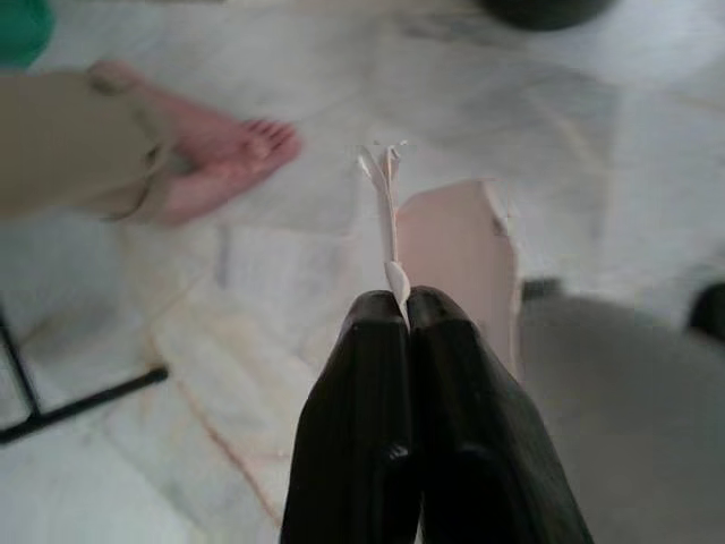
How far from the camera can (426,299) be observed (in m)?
0.084

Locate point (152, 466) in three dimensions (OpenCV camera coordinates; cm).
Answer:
(-34.8, 31.9, 74.7)

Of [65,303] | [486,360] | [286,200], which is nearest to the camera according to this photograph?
[486,360]

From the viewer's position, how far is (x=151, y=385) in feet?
2.469

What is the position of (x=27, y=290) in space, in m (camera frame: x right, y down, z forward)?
(-0.635, 0.037, 0.860)

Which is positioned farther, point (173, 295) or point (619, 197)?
point (173, 295)

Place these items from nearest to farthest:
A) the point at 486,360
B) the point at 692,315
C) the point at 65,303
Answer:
the point at 486,360 → the point at 692,315 → the point at 65,303

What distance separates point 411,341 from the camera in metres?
0.076

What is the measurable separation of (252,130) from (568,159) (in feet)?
1.393

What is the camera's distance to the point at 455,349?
0.220 ft

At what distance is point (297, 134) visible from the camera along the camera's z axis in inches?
26.10

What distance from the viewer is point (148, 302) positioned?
0.763 metres

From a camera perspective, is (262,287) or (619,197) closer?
(619,197)

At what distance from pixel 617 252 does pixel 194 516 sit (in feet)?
2.401

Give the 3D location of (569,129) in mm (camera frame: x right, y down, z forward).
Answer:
(260, -180, 583)

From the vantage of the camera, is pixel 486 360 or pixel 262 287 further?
pixel 262 287

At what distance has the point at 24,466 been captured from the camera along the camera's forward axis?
32.92 inches

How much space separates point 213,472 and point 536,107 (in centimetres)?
70.6

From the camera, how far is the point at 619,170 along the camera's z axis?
0.571 meters

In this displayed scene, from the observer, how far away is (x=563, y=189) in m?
0.582

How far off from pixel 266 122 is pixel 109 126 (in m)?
0.287

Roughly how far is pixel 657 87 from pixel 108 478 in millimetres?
1010

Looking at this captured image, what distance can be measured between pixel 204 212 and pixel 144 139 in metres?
0.256
